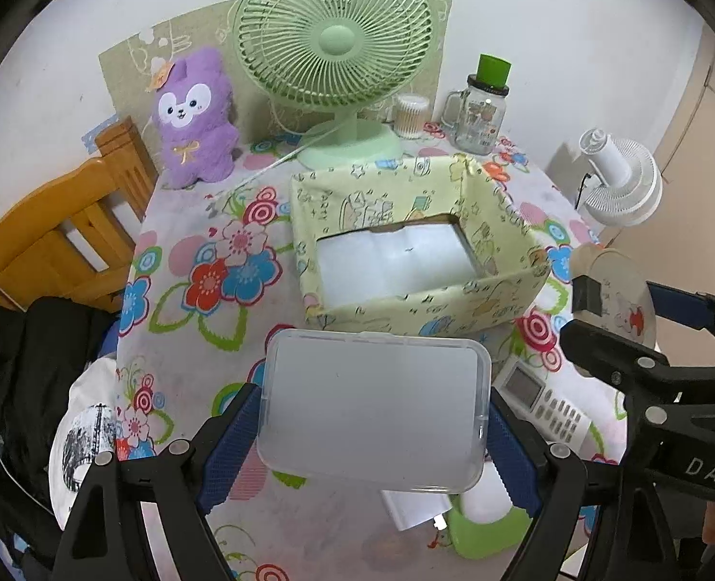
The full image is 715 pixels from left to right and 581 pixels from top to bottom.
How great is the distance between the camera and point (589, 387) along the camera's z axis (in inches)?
9.42

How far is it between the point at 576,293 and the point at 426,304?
0.098 meters

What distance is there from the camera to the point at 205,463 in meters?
0.062

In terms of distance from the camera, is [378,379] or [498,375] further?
[498,375]

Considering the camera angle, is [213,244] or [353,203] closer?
[353,203]

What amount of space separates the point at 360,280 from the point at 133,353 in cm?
27.1

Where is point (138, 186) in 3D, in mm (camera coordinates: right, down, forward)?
(-401, -196, 406)

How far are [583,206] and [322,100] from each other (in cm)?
77.2

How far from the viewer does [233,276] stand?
0.312 meters

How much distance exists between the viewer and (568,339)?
101 millimetres

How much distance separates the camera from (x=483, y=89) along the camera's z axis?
35.4 cm

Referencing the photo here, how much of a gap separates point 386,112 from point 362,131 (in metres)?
0.095

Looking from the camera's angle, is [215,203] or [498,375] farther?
[215,203]

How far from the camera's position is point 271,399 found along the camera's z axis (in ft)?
0.337

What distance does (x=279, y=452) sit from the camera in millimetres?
94

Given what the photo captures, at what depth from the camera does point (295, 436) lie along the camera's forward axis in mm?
96

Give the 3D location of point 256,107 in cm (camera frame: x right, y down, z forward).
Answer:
(-17.9, -32.2, 42.5)
